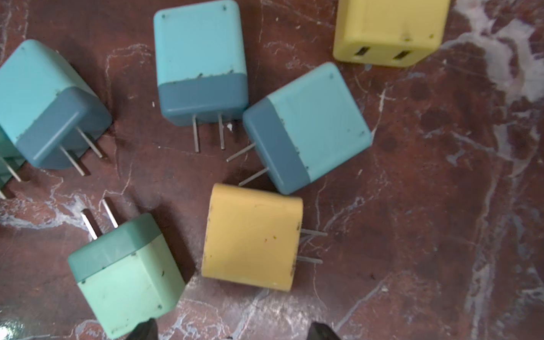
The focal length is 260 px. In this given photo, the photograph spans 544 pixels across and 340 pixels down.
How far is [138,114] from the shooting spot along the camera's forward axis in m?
0.137

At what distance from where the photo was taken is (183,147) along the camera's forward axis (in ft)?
0.455

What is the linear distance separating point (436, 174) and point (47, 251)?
0.222 m

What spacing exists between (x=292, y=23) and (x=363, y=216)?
0.337ft

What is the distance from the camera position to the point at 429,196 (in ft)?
0.490

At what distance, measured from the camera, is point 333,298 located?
0.145 meters

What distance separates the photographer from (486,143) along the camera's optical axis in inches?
5.98

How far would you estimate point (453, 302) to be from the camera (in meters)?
0.150

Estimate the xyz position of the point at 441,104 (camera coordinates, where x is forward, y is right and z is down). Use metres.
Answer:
(0.150, 0.085, -0.030)

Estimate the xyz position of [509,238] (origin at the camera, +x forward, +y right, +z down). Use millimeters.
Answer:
(153, 119, 34)

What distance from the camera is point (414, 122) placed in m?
0.149

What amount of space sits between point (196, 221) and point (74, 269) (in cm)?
6.3

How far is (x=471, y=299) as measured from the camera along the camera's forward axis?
151 millimetres

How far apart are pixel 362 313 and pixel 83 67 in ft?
0.660

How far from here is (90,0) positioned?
0.135m

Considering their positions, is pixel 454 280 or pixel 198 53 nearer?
pixel 198 53

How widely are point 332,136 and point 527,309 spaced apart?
0.450ft

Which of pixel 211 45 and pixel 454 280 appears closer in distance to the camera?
pixel 211 45

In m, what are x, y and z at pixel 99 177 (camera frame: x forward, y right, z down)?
(0.134, -0.100, 0.004)

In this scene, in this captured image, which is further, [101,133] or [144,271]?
[101,133]
